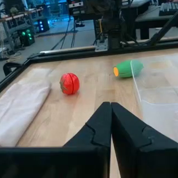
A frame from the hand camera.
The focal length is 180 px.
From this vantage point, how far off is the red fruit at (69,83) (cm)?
44.3 cm
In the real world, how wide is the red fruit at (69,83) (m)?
0.048 m
